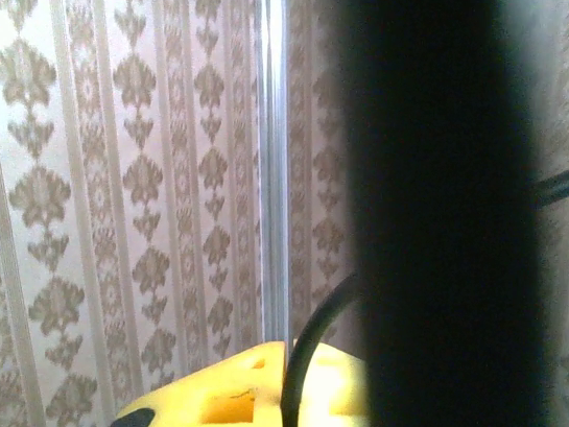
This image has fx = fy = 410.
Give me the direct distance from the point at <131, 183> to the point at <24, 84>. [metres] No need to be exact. Approx. 0.17 metres
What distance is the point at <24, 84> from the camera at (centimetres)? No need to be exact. Approx. 43 centimetres
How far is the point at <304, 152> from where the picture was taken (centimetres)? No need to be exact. Approx. 77 centimetres
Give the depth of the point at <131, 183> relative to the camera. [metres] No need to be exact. Approx. 0.56 metres
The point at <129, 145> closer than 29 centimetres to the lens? No
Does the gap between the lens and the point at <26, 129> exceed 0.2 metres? Yes
